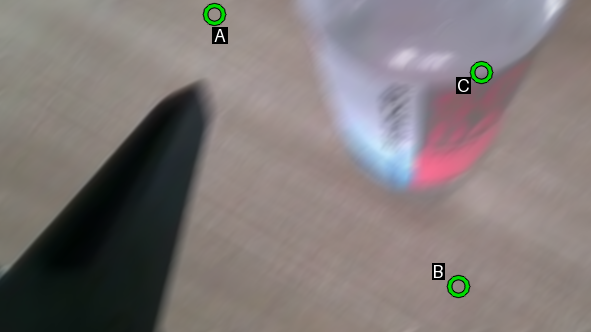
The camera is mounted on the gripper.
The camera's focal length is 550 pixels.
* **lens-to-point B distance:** 23 cm
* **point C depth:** 9 cm
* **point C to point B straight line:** 16 cm
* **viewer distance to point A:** 28 cm
